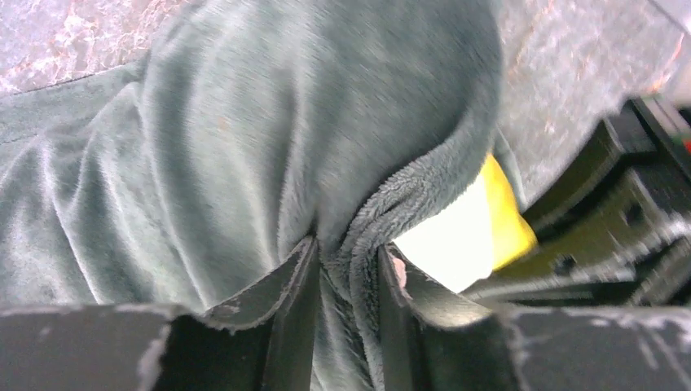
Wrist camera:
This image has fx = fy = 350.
fingertips to the pillowcase @ column 245, row 147 (mm) = 59
fingertips to the pillow @ column 444, row 236 (mm) = 40
